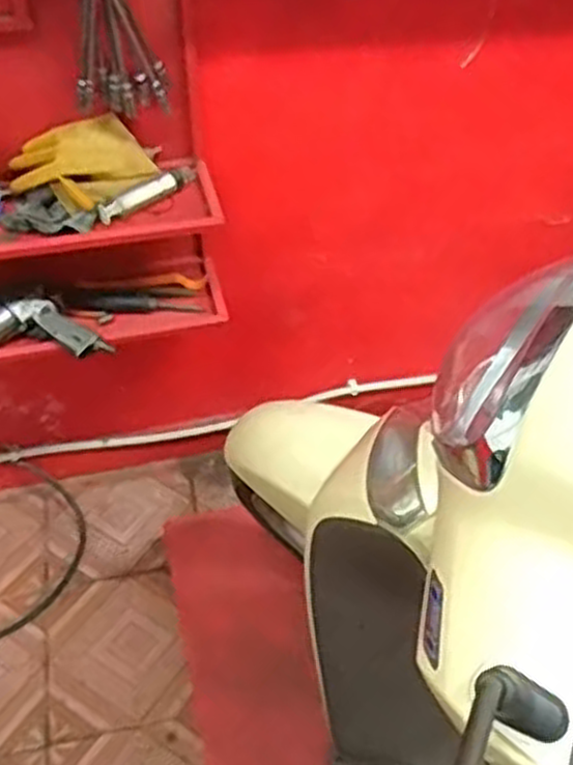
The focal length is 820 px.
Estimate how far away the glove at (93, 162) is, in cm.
114.9
